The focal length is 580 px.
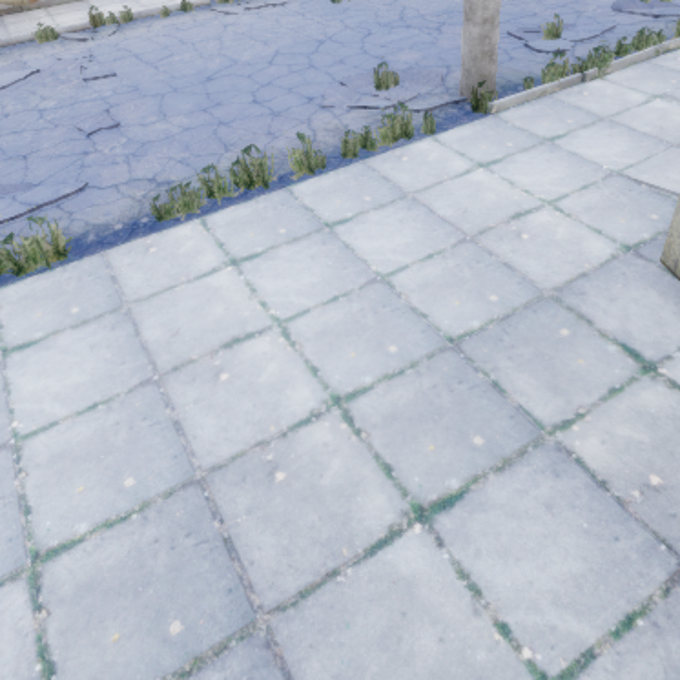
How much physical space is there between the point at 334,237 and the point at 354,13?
26.5 ft

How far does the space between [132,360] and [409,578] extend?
2.69 metres

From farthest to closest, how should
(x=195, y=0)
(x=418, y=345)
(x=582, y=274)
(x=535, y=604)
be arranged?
(x=195, y=0) → (x=582, y=274) → (x=418, y=345) → (x=535, y=604)

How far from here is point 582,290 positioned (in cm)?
471

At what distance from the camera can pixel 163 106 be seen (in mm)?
8479

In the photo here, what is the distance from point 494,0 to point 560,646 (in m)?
6.80

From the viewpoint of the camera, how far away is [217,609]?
10.8ft

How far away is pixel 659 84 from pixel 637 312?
4.90 meters

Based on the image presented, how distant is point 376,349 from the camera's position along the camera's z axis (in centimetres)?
450

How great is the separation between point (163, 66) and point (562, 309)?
8486mm

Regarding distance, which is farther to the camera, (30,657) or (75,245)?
(75,245)

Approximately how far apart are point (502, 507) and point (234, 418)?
6.10 ft

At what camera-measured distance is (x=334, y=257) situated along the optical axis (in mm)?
5381

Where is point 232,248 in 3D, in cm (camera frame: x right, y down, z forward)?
(-103, -92, 565)

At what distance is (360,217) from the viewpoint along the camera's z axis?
582cm

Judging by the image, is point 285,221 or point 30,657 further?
point 285,221

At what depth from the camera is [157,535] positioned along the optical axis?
3.64 metres

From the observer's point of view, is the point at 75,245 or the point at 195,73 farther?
the point at 195,73

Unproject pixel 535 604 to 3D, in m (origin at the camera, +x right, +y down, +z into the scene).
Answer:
(1.00, 1.32, 3.13)

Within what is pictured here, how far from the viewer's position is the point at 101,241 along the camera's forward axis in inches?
235

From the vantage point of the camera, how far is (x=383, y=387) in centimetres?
423

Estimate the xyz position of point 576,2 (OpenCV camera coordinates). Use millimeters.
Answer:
(4684, -6669, 10533)

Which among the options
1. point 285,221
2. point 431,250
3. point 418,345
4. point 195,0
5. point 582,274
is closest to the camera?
point 418,345
